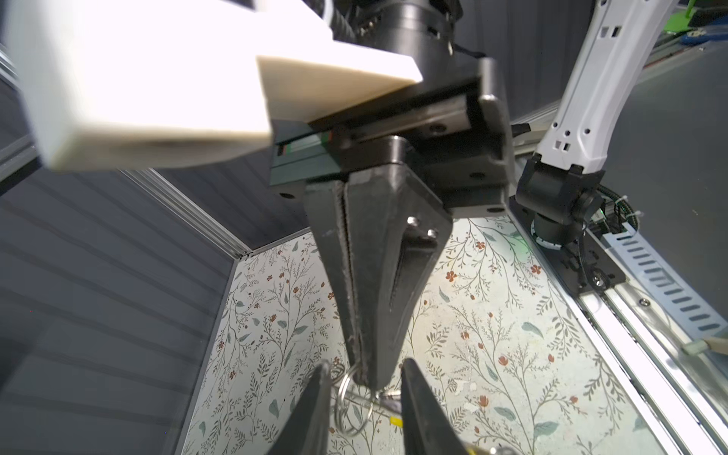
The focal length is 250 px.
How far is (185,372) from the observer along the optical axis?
1.892 feet

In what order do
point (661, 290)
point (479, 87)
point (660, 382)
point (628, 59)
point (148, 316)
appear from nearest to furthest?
1. point (479, 87)
2. point (628, 59)
3. point (660, 382)
4. point (661, 290)
5. point (148, 316)

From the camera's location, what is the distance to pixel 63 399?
1.308 ft

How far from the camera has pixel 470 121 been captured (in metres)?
0.085

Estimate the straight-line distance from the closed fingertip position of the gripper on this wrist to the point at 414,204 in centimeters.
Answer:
6.2

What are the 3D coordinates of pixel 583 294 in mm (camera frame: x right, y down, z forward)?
(311, 88, 361)

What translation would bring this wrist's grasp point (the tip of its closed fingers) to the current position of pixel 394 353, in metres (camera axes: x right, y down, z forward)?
(0.014, -0.001, 0.015)

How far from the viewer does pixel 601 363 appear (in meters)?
0.312

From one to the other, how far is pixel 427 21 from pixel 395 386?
0.418 m

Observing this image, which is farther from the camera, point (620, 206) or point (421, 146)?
point (620, 206)

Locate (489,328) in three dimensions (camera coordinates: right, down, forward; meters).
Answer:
(0.189, 0.142, 0.386)

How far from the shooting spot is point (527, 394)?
1.063ft

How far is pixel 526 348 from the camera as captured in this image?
0.353 metres

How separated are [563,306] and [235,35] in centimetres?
46.1

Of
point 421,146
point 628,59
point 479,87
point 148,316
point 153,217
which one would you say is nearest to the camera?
point 479,87

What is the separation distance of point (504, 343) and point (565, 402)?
0.274 feet

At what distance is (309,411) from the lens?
7.0 cm

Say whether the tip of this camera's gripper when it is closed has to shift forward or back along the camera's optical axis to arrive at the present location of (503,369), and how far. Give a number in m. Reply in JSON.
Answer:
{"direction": "forward", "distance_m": 0.256}

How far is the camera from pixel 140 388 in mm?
491

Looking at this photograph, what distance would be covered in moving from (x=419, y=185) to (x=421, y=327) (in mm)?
381

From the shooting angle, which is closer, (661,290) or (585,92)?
(585,92)

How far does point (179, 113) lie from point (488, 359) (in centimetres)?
42.8

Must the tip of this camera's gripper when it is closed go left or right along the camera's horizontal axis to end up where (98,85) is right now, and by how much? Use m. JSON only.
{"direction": "left", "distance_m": 0.035}

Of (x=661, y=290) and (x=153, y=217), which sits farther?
(x=153, y=217)

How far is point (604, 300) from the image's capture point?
0.353 meters

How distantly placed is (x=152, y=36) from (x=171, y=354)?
715mm

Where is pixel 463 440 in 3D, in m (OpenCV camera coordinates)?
(0.127, 0.252, 0.324)
